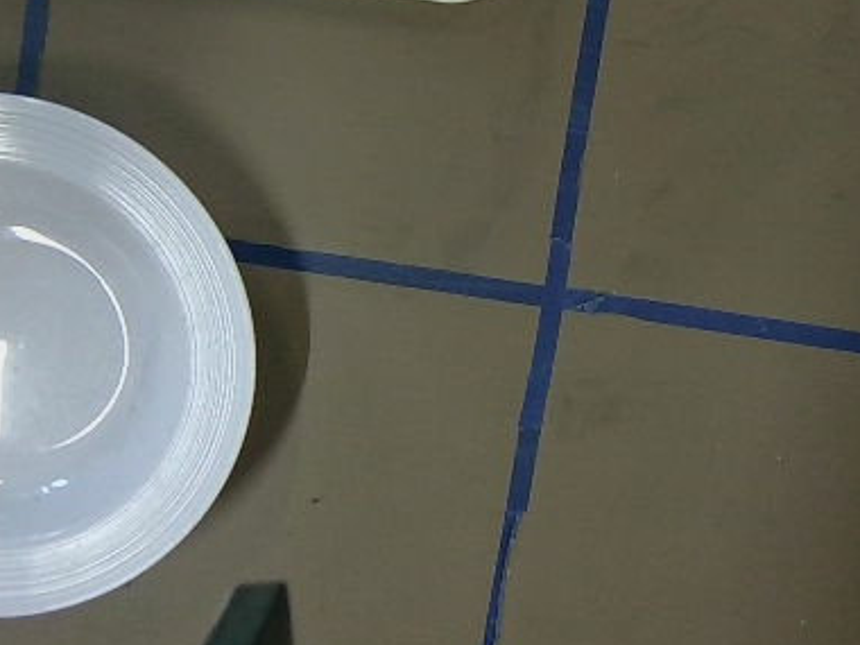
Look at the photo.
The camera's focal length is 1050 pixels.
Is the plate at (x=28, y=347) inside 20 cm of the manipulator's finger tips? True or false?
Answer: False.
